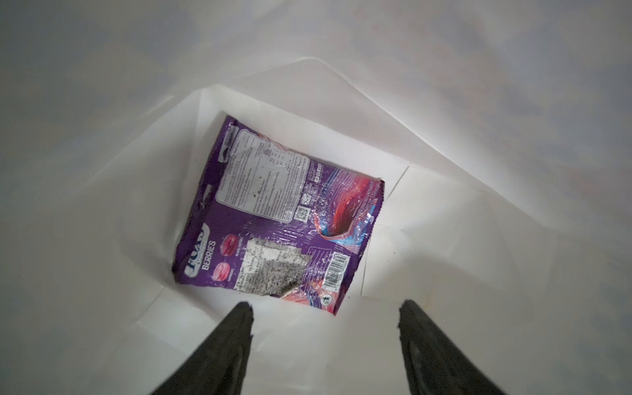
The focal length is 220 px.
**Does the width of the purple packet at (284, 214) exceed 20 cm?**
No.

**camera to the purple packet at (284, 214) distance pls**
It's about 8.2 in away.

